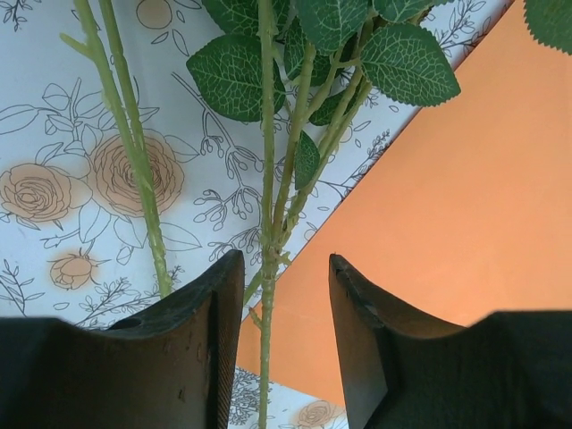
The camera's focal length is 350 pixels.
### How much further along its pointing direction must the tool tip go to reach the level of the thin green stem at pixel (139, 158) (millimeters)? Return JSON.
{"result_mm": 33}

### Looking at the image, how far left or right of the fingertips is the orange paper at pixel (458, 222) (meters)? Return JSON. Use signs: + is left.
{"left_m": -0.103}

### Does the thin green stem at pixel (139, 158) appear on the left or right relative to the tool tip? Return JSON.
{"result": "left"}

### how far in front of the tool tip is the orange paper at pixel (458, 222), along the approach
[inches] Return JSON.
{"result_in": 2.0}

